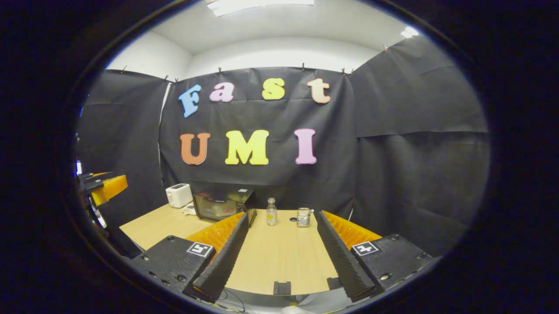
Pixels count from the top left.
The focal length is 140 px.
Report the depth value at the spot at pixel (310, 261). A rough figure will do. Answer in a sentence.

The camera sees the spot at pixel (310, 261) at a depth of 42 cm.

Point to the small bottle, then give the depth in centimetres. If something is missing from the image, reply "NOT_FOUND".

(271, 211), 76 cm

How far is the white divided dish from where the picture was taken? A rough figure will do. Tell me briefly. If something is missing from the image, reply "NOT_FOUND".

NOT_FOUND

Depth reading at the spot at pixel (197, 142)? A rough figure will do. Answer in a sentence.

From the lens, the spot at pixel (197, 142) is about 110 cm away.

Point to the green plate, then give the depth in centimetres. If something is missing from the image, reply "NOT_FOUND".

NOT_FOUND

